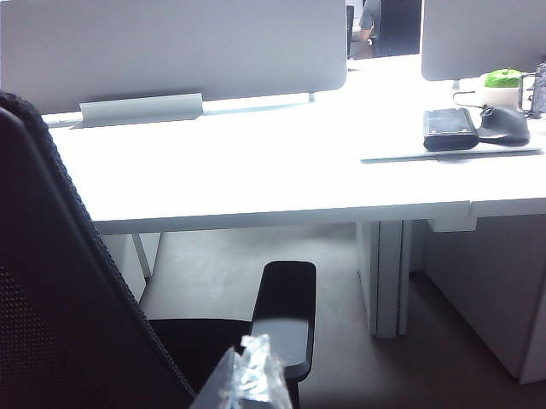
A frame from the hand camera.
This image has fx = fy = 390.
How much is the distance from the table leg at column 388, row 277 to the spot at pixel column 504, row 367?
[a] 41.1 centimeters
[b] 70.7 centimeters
[a] 41.1 centimeters

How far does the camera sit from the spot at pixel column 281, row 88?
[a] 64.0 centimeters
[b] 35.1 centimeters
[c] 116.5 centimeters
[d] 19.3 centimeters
[c] 116.5 centimeters

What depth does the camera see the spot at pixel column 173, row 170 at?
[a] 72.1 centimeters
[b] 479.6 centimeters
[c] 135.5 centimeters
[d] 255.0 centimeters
[a] 72.1 centimeters

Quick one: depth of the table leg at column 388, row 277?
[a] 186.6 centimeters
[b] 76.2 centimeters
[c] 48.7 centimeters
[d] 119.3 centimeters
[d] 119.3 centimeters

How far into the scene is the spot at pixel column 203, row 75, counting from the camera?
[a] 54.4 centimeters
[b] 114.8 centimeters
[b] 114.8 centimeters

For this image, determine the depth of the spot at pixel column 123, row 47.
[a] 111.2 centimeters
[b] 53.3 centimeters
[a] 111.2 centimeters

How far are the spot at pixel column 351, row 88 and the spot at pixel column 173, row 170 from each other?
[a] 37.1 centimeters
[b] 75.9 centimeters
[b] 75.9 centimeters

